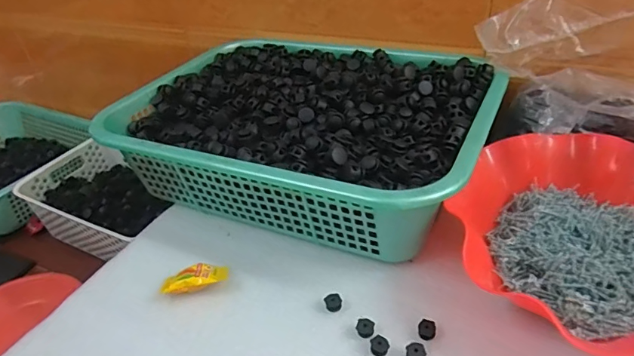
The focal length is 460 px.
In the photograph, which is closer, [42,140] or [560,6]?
[560,6]

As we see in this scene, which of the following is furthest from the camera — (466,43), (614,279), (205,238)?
(466,43)

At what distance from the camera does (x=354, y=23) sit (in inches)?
23.59

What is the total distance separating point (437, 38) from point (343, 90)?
5.96 inches

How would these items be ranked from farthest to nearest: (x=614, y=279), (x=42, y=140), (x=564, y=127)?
(x=42, y=140) > (x=564, y=127) > (x=614, y=279)

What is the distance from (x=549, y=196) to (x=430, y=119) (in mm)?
129

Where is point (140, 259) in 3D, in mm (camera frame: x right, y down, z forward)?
(-169, 78, 439)

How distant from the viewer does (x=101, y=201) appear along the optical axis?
2.438 ft

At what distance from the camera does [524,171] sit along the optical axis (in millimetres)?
439

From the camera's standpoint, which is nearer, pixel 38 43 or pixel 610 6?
pixel 610 6

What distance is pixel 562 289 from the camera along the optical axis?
347 millimetres

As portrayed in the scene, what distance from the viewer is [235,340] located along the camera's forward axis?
0.367 m

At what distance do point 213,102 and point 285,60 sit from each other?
0.114 meters

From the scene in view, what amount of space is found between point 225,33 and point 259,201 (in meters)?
0.386

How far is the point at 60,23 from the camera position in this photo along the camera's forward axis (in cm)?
111.7

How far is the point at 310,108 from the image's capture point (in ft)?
1.608

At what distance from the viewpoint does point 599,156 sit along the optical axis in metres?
0.428

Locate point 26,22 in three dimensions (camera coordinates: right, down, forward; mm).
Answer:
(-684, -367, 1082)

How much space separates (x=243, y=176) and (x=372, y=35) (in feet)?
0.980

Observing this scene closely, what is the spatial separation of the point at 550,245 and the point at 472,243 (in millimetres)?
63

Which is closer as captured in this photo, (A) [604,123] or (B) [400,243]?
(B) [400,243]

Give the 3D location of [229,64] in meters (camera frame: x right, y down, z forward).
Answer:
(-0.116, -0.149, 0.605)

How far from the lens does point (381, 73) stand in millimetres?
531
